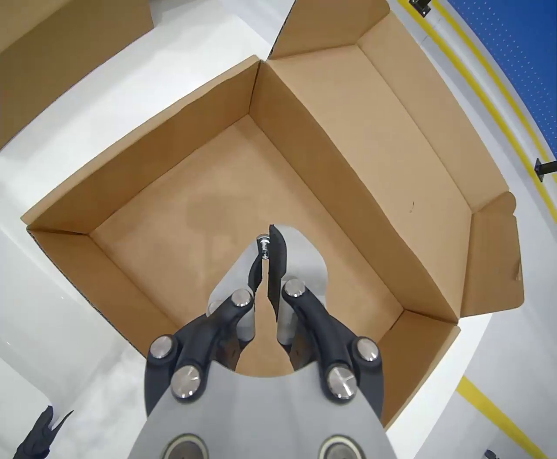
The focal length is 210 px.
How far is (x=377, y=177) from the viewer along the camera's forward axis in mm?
216

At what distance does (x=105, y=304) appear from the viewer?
0.141 meters

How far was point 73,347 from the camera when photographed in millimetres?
188

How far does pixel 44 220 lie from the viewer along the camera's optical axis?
0.427 feet

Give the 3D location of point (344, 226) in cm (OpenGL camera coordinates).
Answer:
(8.7, 0.1, -24.9)

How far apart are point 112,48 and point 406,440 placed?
1.971ft

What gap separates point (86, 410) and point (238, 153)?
301mm

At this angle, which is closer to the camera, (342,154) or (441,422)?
(342,154)

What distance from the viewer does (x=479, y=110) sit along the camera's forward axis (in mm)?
1273

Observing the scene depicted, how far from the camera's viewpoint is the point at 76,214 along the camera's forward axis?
0.152 m

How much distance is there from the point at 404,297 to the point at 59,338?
373 millimetres

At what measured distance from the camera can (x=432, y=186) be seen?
283 mm

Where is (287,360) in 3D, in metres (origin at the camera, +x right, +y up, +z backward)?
(0.017, -0.147, -0.229)

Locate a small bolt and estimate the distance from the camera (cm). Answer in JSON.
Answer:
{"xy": [262, 238], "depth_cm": 12.1}

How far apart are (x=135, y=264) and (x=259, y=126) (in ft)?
0.640

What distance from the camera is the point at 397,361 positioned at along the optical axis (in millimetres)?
227

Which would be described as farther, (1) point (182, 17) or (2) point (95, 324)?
(1) point (182, 17)

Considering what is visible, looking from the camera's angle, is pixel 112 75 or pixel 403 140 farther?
pixel 403 140
